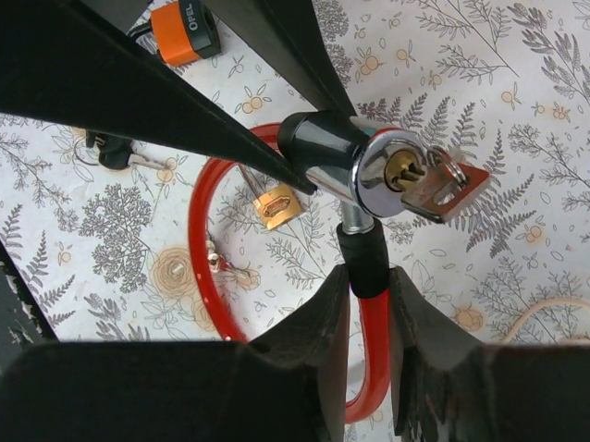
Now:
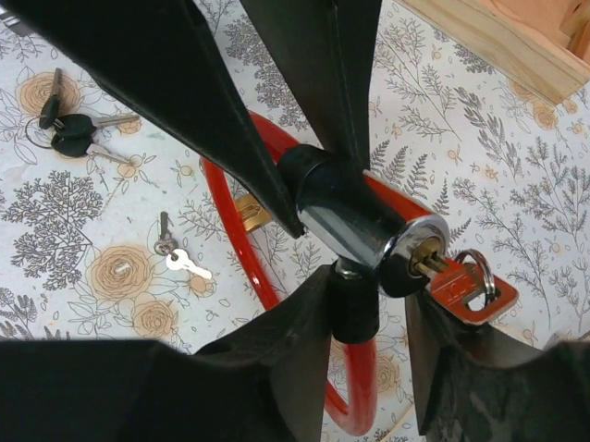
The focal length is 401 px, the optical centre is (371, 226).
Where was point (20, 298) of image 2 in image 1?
[106, 301]
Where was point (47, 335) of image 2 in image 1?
[132, 331]
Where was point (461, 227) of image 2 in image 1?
[522, 187]
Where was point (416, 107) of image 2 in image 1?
[458, 44]
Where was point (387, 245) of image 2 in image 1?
moved
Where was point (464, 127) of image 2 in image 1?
[523, 57]
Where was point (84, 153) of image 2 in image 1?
[127, 165]
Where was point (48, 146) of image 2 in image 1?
[97, 163]
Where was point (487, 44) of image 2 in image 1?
out of view
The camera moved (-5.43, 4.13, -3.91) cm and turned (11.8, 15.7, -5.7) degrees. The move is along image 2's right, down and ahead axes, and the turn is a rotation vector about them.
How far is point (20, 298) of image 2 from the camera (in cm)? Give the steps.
Same point in image 1: (106, 301)
Lens distortion: small
With the camera's turn undone = (106, 301) rotated by (-11.8, -15.7, 5.7) degrees = (-136, 384)
Disparity in x = -136 - 20 = -156 px
Pixels from centre = -136 - 371 = -507 px
Depth = (focal length * move right - pixels from centre * move ahead) / disparity = (401 * (-5.43) - (-507) * (-3.91)) / (-156) = (-2177.43 - 1982.37) / (-156) = -4159.8 / (-156) = 26.7 cm
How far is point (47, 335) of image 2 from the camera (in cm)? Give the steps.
Same point in image 1: (132, 331)
Lens distortion: small
With the camera's turn undone = (132, 331) rotated by (-11.8, -15.7, 5.7) degrees = (-104, 428)
Disparity in x = -104 - 47 = -151 px
Pixels from centre = -104 - 371 = -475 px
Depth = (focal length * move right - pixels from centre * move ahead) / disparity = (401 * (-5.43) - (-475) * (-3.91)) / (-151) = (-2177.43 - 1857.25) / (-151) = -4034.68 / (-151) = 26.7 cm
